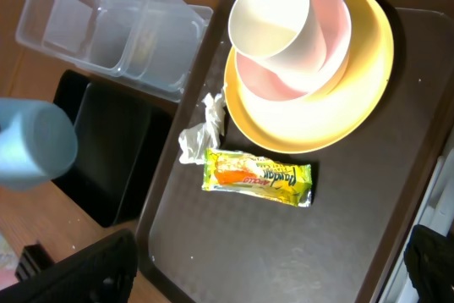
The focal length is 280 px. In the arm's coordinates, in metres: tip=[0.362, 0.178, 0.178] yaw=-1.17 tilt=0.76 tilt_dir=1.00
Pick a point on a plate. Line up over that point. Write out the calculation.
Plate: pixel (297, 126)
Going straight down, the gripper lands at: (361, 220)
Offset right in the picture ≈ -0.062 m
Offset up in the picture ≈ 0.096 m
Picture right, in the arm's axes = (cos(yaw), sin(yaw)) = (cos(-1.17), sin(-1.17)) = (0.390, -0.921)
Picture up, in the arm's axes = (-sin(yaw), cos(yaw)) = (0.921, 0.390)
Move = offset right × picture right + offset up × picture up = -0.062 × (0.390, -0.921) + 0.096 × (0.921, 0.390) = (0.064, 0.095) m
New position = tip + move = (0.362, 0.178) + (0.064, 0.095) = (0.426, 0.273) m
Length of the move = √(0.064² + 0.095²) = 0.115 m
Lined up to begin with (within 0.02 m)? 0.115 ≥ 0.02, so no
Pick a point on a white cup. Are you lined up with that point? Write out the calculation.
White cup: pixel (274, 25)
Going straight down, the gripper lands at: (361, 220)
Offset right in the picture ≈ -0.048 m
Offset up in the picture ≈ 0.163 m
Picture right, in the arm's axes = (cos(yaw), sin(yaw)) = (cos(-1.17), sin(-1.17)) = (0.390, -0.921)
Picture up, in the arm's axes = (-sin(yaw), cos(yaw)) = (0.921, 0.390)
Move = offset right × picture right + offset up × picture up = -0.048 × (0.390, -0.921) + 0.163 × (0.921, 0.390) = (0.131, 0.108) m
New position = tip + move = (0.362, 0.178) + (0.131, 0.108) = (0.493, 0.286) m
Length of the move = √(0.131² + 0.108²) = 0.170 m
Lined up (within 0.02 m)? 0.170 ≥ 0.02, so no
